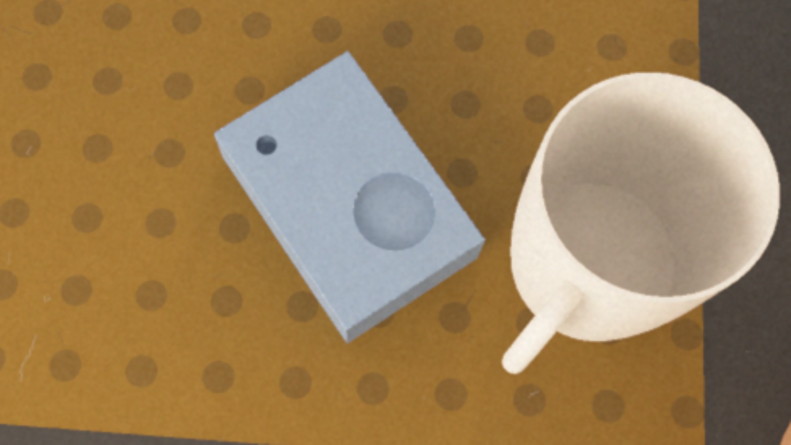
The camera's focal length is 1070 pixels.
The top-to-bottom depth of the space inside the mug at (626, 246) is 11 cm.
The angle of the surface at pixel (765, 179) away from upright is 2 degrees.
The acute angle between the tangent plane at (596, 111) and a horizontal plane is 90 degrees.
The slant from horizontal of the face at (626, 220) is 0 degrees.
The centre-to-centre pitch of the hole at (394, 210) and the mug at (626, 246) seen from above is 10 cm.
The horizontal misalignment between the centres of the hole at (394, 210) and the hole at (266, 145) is 7 cm.
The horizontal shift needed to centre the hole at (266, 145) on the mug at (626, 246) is 16 cm.
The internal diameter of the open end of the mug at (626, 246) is 9 cm.
